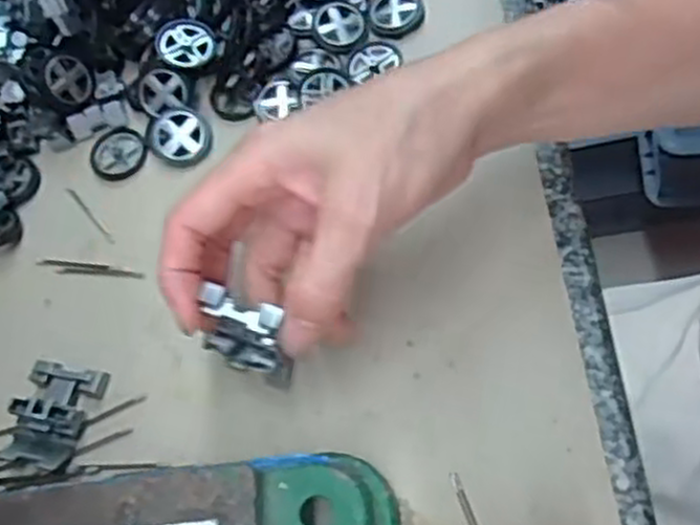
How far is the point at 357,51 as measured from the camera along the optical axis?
40.1 centimetres

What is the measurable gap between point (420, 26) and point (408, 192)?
0.505ft

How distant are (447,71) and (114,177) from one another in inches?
7.47

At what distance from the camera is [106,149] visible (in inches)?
15.91

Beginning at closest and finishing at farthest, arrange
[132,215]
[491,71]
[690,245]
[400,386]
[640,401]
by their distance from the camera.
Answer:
[491,71] → [400,386] → [132,215] → [640,401] → [690,245]

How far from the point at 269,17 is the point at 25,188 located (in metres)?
0.14

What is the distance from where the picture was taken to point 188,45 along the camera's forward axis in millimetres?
397

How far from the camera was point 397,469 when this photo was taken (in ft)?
1.02

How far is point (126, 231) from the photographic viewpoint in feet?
1.27

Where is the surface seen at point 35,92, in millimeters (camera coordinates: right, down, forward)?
(-149, -80, 397)

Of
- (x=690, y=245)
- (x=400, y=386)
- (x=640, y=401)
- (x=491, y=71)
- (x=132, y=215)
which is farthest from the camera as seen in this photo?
(x=690, y=245)

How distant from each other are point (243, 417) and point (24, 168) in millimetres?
177

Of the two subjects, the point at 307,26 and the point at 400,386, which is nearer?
the point at 400,386

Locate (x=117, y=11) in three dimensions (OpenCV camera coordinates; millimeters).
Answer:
(-113, -122, 407)

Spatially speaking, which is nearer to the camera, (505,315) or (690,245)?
(505,315)

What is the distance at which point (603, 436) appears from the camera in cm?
30.2

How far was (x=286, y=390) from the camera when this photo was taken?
330mm

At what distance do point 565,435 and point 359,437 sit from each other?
78 millimetres

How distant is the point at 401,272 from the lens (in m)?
0.34

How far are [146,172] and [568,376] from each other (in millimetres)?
218

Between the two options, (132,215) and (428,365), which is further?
(132,215)

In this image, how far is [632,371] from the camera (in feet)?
1.63

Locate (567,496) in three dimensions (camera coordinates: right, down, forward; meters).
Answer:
(0.078, 0.084, 0.291)
